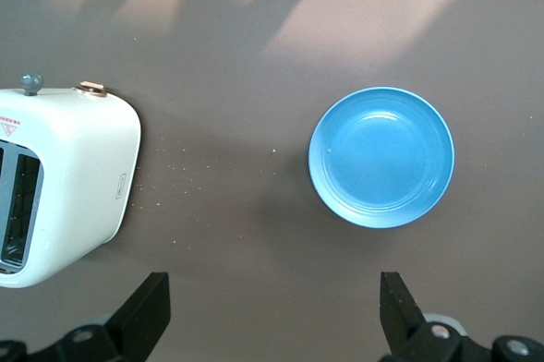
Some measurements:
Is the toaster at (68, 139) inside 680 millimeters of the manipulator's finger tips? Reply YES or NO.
YES
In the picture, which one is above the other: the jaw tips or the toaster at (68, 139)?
the toaster at (68, 139)
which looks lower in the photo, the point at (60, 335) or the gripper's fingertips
the point at (60, 335)
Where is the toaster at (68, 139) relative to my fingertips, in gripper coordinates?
left: 237 millimeters / up: 48 millimeters / forward: 221 millimeters
